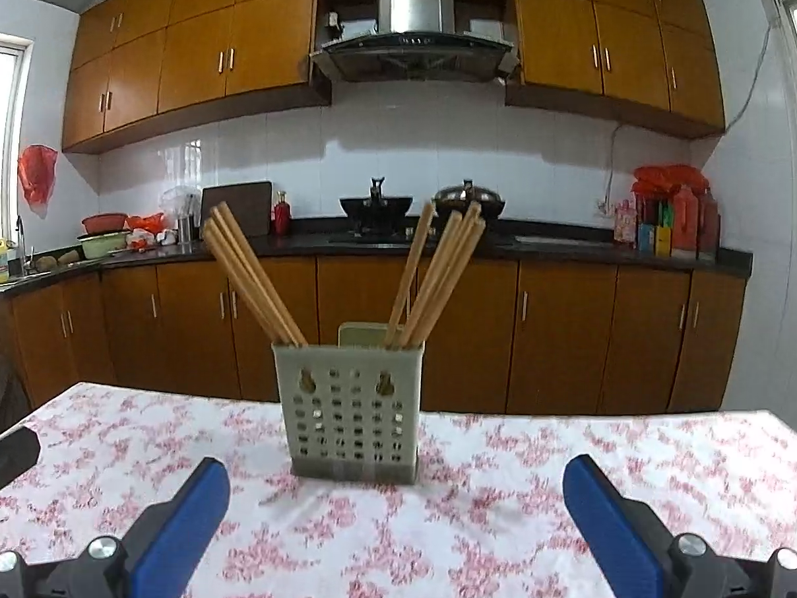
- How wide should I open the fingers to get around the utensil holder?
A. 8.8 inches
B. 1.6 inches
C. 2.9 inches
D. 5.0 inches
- D
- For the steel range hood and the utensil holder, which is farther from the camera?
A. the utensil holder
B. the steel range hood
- B
